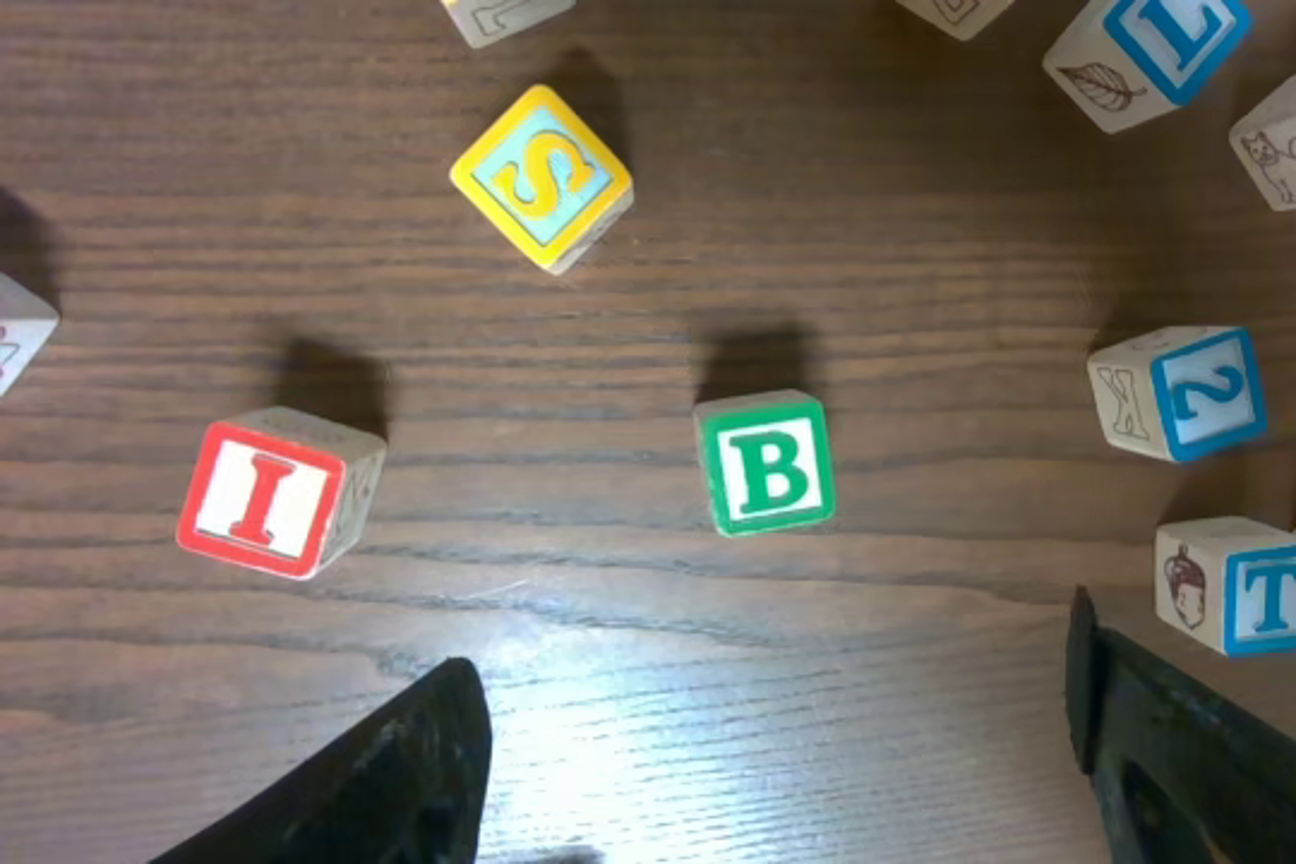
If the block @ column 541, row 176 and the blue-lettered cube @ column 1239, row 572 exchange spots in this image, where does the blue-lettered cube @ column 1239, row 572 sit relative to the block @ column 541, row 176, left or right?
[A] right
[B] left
B
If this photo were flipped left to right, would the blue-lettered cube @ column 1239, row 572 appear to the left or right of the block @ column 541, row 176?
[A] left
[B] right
A
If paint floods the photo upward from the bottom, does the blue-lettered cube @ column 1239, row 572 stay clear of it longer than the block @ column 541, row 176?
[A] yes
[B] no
B
